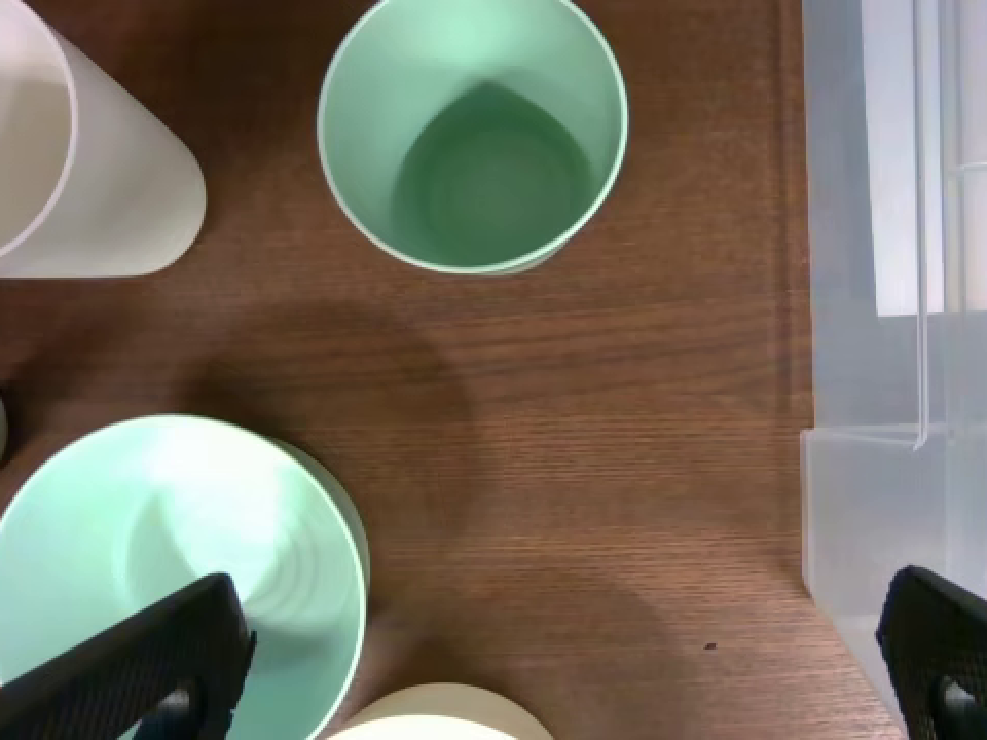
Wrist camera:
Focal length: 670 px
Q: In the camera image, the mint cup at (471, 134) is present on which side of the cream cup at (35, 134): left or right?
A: right
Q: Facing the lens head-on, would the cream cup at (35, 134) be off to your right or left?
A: right
